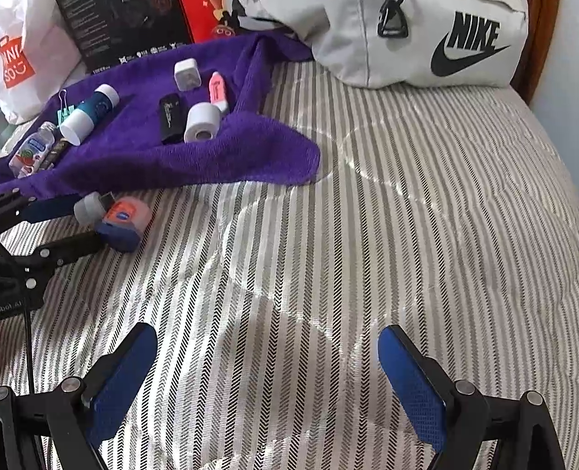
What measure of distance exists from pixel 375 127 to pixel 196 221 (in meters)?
0.16

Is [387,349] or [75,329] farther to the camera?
[75,329]

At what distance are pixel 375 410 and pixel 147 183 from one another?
0.674ft

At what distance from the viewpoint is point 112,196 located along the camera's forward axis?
193 millimetres

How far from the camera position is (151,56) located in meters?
0.28

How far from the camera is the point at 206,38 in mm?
314

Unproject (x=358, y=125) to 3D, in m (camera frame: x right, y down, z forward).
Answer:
(0.057, -0.090, 0.217)

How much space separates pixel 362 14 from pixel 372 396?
0.886ft

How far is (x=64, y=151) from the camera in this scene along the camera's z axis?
9.57 inches

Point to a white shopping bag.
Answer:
(18, 54)

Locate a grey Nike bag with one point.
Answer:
[401,13]

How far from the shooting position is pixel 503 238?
155 millimetres

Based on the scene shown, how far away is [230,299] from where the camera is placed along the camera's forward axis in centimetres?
14.8

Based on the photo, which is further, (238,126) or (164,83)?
(164,83)

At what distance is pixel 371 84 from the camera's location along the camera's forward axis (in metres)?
0.24

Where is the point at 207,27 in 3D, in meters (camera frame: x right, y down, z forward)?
(-0.104, -0.284, 0.297)

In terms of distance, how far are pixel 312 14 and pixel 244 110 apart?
135mm

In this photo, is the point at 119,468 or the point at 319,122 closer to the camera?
the point at 119,468

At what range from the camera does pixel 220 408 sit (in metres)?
0.12
